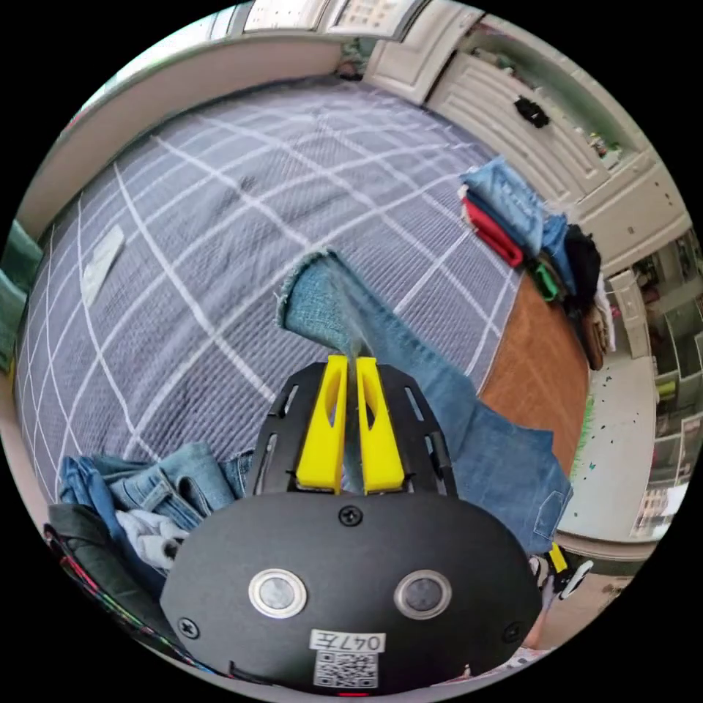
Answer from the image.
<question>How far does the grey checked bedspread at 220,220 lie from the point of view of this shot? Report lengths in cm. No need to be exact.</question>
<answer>I'd say 29 cm.</answer>
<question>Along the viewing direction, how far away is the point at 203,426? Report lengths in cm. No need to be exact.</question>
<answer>I'd estimate 23 cm.</answer>
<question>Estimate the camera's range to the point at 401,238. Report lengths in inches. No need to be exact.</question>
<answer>Around 15 in.</answer>
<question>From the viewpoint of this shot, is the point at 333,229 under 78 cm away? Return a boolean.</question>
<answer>True</answer>
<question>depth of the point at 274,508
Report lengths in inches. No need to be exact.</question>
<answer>Estimated at 2 in.</answer>
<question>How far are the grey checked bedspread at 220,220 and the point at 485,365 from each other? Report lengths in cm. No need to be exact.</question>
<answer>60 cm or so.</answer>
